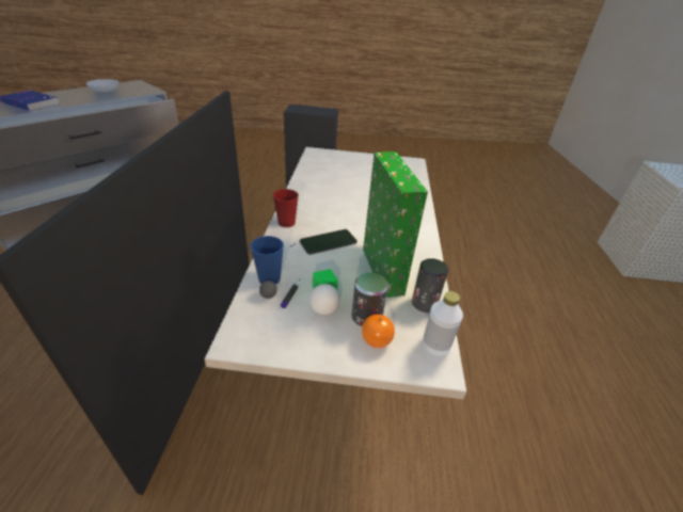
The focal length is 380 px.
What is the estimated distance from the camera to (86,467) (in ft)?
4.257

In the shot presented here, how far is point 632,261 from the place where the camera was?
2268mm

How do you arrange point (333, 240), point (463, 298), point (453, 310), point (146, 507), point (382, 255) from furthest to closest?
1. point (463, 298)
2. point (146, 507)
3. point (333, 240)
4. point (382, 255)
5. point (453, 310)

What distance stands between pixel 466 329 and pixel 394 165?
4.250 ft

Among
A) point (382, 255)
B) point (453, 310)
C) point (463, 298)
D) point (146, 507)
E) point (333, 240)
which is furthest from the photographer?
point (463, 298)

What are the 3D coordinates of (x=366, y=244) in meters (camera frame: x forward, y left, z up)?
(1.058, -0.070, 0.031)

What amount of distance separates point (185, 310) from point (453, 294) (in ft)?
3.394

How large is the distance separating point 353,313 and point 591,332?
167.9cm

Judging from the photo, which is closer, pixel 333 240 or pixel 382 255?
pixel 382 255

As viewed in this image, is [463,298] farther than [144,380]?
Yes

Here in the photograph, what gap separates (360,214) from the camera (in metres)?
1.258

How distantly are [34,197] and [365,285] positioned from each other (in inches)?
77.02

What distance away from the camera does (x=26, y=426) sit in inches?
55.00

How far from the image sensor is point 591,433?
150.6cm

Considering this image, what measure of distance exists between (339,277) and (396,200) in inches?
11.46

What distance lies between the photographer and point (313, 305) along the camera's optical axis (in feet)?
2.814

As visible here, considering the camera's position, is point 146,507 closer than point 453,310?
No

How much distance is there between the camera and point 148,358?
3.880 ft

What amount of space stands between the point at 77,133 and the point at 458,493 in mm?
2101

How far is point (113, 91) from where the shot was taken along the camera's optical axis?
1.917 m

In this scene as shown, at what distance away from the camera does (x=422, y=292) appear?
0.881 metres

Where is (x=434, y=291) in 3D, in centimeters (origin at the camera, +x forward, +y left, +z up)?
(86.8, -21.4, -8.2)

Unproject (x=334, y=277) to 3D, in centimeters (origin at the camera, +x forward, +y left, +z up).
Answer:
(92.2, 1.7, -5.3)
